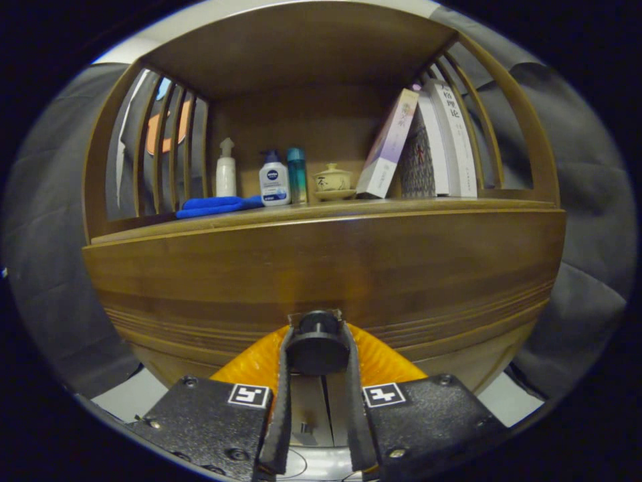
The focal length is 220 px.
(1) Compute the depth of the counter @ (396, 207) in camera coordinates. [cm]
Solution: 12.8
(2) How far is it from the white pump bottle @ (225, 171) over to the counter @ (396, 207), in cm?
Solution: 40.8
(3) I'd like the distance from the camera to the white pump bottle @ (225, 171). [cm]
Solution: 41.1
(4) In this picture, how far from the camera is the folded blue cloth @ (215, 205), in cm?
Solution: 33.7
